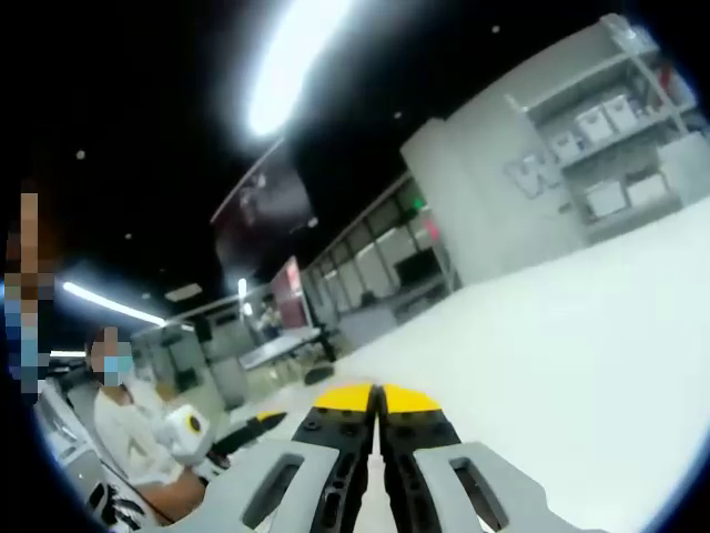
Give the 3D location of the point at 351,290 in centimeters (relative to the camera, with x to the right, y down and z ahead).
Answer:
(-49.8, 30.9, 572.2)

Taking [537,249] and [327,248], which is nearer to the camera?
[537,249]

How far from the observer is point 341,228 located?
537.6 centimetres

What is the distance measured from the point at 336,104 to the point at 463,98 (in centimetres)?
170.0

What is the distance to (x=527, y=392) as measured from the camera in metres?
0.220

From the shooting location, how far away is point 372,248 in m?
4.998

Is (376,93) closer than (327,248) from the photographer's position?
Yes

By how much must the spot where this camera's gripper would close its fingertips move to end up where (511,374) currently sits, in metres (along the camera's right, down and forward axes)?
(0.193, 0.086, 0.150)

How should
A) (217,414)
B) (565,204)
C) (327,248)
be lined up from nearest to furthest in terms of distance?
(565,204) < (217,414) < (327,248)

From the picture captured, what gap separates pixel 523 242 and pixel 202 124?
3598mm

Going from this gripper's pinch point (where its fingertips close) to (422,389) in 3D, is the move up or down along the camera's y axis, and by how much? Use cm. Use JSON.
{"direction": "down", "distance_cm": 13.7}

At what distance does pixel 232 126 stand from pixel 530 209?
3286mm

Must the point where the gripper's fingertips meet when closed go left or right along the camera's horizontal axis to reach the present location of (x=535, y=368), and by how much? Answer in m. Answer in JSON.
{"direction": "right", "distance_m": 0.221}

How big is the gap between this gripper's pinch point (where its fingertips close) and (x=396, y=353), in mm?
525

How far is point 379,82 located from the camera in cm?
191.8

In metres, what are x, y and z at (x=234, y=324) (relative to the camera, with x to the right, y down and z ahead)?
(-3.081, 1.058, 4.580)

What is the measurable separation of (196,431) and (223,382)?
3.789m

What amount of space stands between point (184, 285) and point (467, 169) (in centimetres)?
535.9

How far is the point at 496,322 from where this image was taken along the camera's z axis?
0.507 meters

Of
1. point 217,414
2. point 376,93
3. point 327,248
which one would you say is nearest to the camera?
point 376,93

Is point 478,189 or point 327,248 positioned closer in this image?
point 478,189

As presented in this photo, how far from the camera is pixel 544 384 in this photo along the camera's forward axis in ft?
0.700

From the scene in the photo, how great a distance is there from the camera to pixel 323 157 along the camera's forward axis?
2.921 metres

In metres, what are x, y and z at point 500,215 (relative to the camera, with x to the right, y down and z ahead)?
(1.555, -0.743, 2.462)

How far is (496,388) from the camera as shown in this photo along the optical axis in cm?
26.8

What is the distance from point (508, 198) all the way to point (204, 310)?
233.33 inches

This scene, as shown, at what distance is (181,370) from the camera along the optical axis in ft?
11.336
